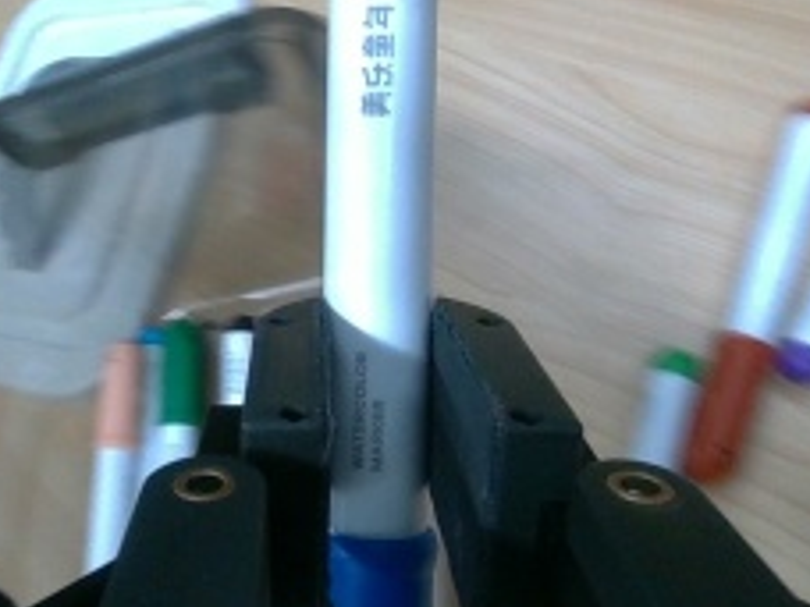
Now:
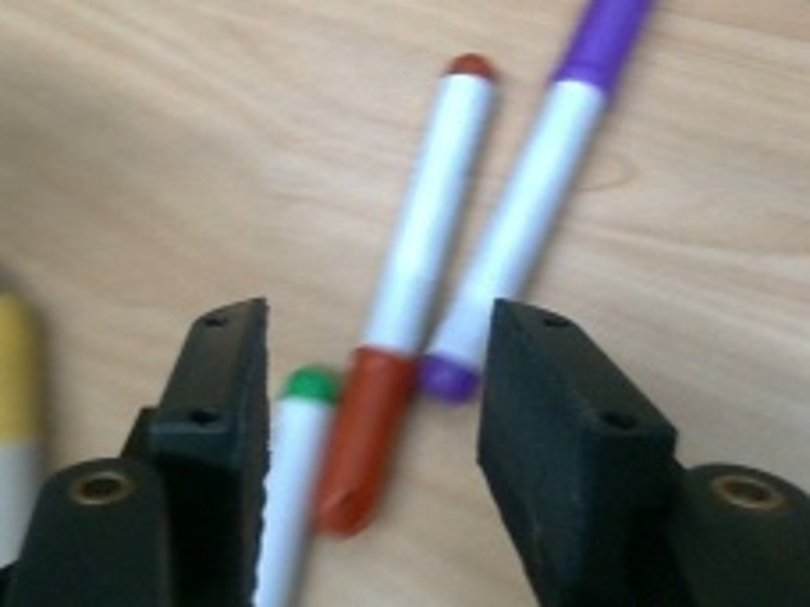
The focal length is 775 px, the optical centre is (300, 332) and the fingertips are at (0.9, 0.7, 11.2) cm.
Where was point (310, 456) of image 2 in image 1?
[681, 418]
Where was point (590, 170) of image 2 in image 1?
out of view
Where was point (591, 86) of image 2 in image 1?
out of view
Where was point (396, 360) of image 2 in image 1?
[756, 345]
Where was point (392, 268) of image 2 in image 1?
[750, 272]
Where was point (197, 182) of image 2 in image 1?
[550, 197]
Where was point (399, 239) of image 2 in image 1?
[755, 249]
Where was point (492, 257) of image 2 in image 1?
out of view
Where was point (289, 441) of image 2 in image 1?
[664, 407]
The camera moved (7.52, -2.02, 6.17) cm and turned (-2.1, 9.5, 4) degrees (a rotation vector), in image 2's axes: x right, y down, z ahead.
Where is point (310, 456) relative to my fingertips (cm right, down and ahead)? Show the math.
In image 1: (681, 418)
Lens distortion: small
With the camera's turn undone = (681, 418) rotated by (2.1, -9.5, -4) degrees = (535, 364)
Disparity in x = 535 - 310 = 225 px
Pixels from centre = 535 - 300 = 235 px
Depth = (focal length * move right - pixels from centre * move ahead) / disparity = (775 * 7.52 - 235 * 6.17) / 225 = (5828 - 1449.95) / 225 = 4378.05 / 225 = 19.5 cm
Right of the camera = (x - centre x) * depth / focal length = (310 - 300) * 19.5 / 775 = 0.3 cm
Down from the camera = (y - centre y) * depth / focal length = (456 - 332) * 19.5 / 775 = 3.1 cm
From the fingertips = (right, down, depth) - fingertips = (0.3, 3.1, 19.5) - (0.9, 0.7, 11.2) = (-0.6, 2.4, 8.3) cm
Between the fingers? no
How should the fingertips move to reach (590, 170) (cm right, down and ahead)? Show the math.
In image 1: out of view, so can't triangulate
Estimated depth ~ 20.8 cm
Right of the camera = (x - centre x) * depth / focal length = (590 - 300) * 20.8 / 775 = 7.8 cm
Down from the camera = (y - centre y) * depth / focal length = (170 - 332) * 20.8 / 775 = -4.3 cm
From the fingertips = (right, down, depth) - fingertips = (7.8, -4.3, 20.8) - (0.9, 0.7, 11.2) = (6.9, -5.0, 9.6) cm
Between the fingers? no
